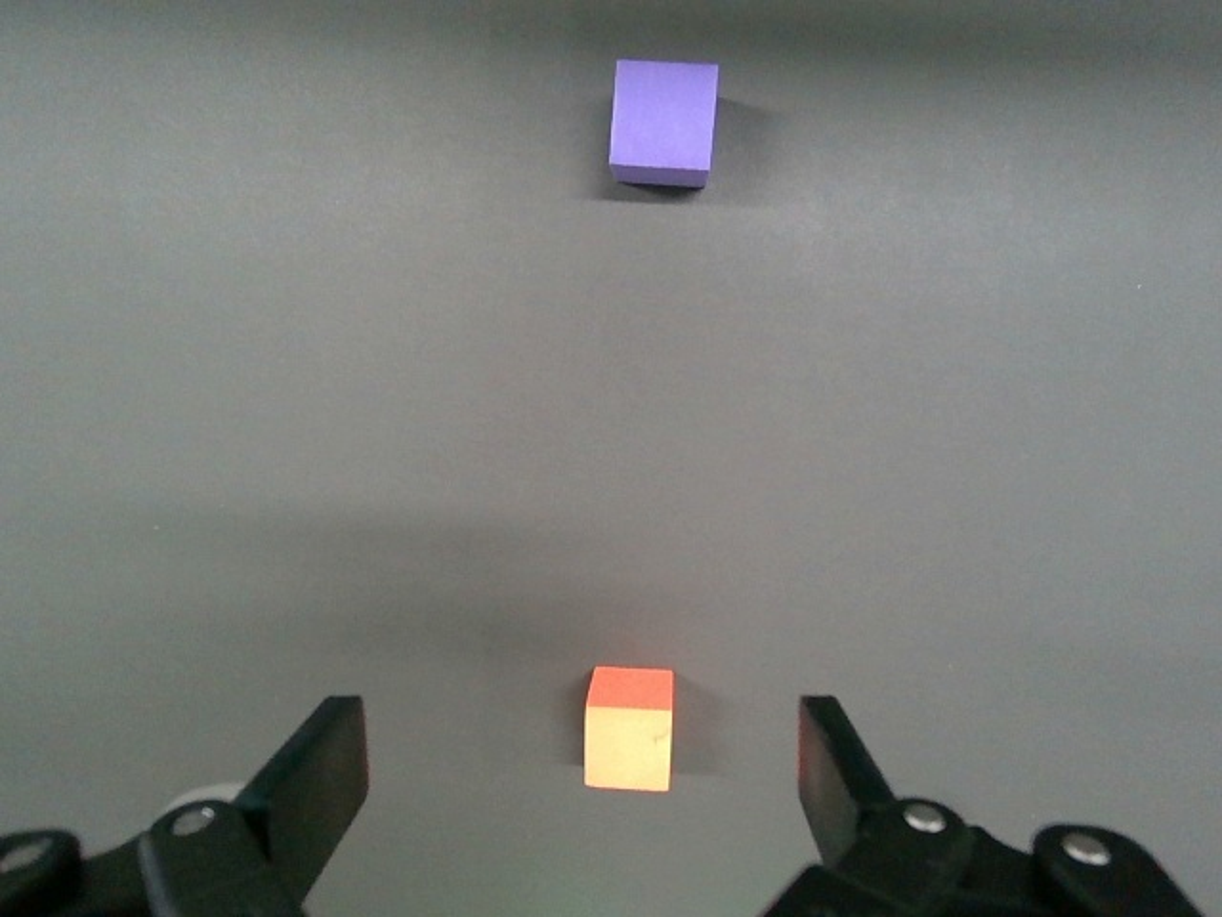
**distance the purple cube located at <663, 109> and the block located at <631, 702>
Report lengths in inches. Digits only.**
15.3

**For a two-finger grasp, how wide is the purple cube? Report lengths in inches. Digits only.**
2.4

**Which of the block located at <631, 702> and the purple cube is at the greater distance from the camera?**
block

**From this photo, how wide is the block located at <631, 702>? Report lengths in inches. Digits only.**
2.3

